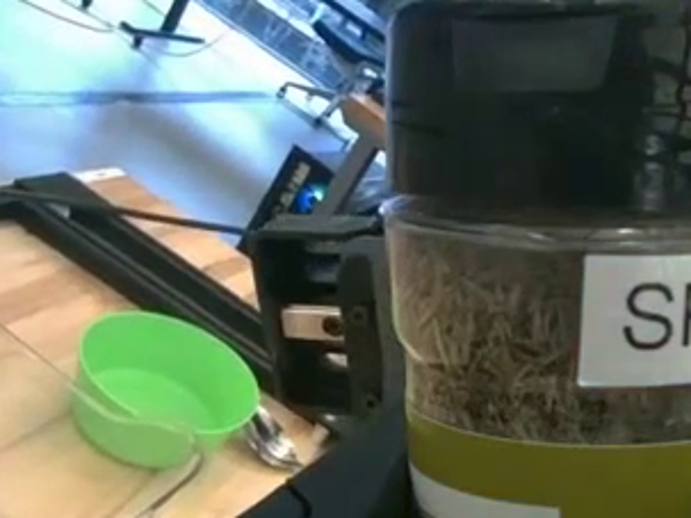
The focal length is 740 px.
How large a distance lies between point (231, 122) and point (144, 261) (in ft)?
11.49

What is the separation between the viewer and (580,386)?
6.5 cm

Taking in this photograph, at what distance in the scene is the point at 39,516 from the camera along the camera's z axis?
43.0 cm

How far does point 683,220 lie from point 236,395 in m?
0.50

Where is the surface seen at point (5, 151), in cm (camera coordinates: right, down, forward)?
(-108.1, -34.6, 268.8)

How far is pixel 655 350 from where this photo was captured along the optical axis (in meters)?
0.06

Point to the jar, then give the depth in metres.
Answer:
(589, 300), 0.063 metres

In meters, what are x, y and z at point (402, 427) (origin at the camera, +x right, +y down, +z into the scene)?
(0.007, 0.020, 0.087)

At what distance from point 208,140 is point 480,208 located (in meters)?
3.72

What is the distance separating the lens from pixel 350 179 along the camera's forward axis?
6.357 ft

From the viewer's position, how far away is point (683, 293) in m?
0.06

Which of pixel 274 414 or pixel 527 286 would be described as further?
pixel 274 414

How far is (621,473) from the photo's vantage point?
0.07 meters

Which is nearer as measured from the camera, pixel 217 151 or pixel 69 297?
pixel 69 297

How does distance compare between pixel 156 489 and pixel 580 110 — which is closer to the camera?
pixel 580 110

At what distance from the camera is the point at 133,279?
652mm

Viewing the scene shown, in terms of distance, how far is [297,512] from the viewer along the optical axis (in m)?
0.07
